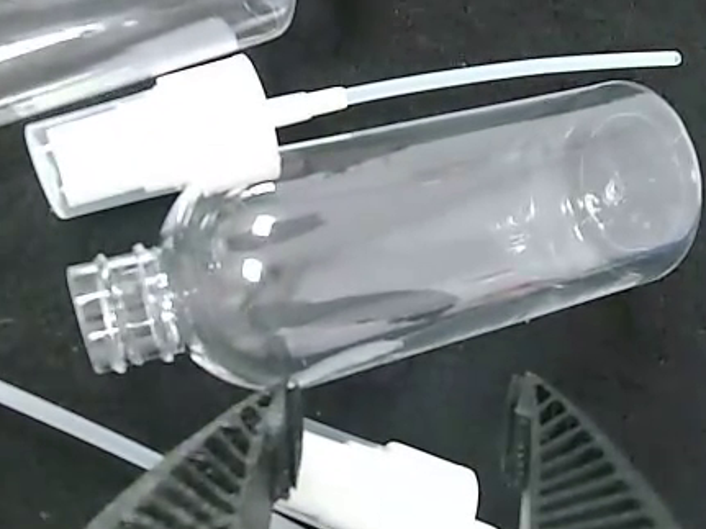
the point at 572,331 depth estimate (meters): 0.166
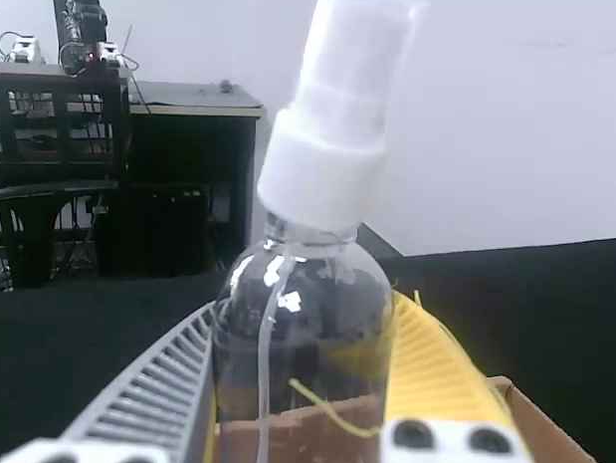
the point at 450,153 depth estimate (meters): 0.997
